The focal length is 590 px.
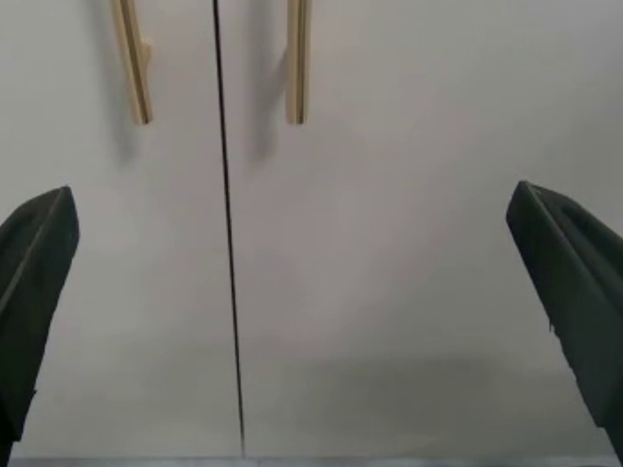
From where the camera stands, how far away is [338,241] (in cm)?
40.6

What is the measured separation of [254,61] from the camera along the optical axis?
30.3cm

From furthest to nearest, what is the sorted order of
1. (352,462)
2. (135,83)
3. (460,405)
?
(352,462) → (460,405) → (135,83)

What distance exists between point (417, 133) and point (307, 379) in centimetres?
27.7

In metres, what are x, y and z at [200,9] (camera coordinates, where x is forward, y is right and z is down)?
(0.279, -0.054, -0.109)

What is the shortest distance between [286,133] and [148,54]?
9.0 cm

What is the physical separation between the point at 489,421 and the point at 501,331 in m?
0.170

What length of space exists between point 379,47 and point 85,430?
1.543 ft

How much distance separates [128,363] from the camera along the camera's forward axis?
19.18 inches

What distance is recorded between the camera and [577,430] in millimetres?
660

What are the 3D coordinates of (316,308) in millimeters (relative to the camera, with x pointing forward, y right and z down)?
(458, 4, 58)

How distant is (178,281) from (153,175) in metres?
0.100

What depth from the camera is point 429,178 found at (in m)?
0.373

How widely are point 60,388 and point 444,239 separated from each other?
0.358 meters

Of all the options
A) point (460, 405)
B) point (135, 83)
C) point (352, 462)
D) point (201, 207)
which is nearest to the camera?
point (135, 83)

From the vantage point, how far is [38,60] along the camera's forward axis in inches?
11.20

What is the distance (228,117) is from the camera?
0.325 meters

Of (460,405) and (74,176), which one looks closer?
(74,176)

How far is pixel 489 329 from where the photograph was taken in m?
0.501

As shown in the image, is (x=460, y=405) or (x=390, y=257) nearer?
(x=390, y=257)

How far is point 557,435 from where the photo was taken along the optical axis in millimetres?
665

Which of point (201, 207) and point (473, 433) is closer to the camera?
point (201, 207)

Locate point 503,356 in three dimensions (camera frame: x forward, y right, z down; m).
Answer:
(0.533, 0.169, 0.109)
